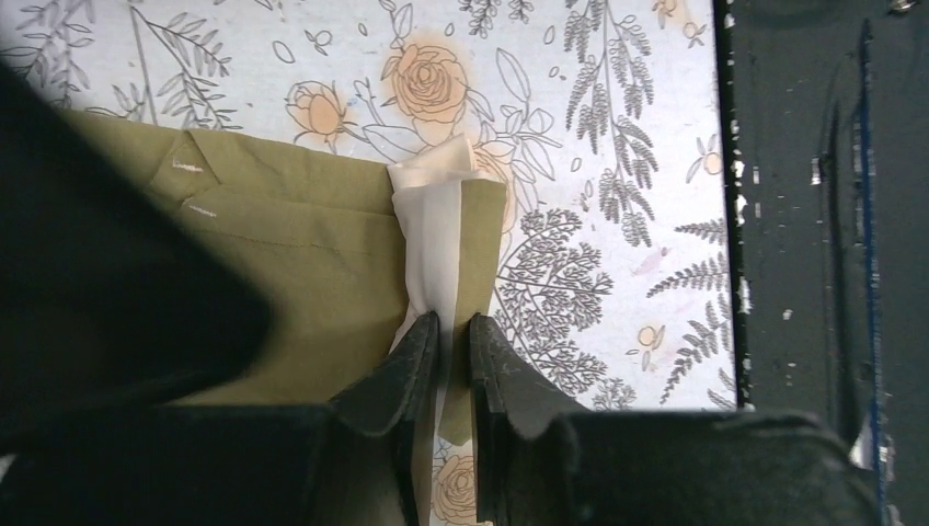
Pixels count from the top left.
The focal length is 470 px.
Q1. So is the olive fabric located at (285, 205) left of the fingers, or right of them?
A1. left

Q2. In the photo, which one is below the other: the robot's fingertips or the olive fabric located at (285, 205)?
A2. The robot's fingertips

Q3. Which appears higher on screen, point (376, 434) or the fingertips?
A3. The fingertips

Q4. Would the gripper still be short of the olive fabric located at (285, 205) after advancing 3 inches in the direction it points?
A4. No

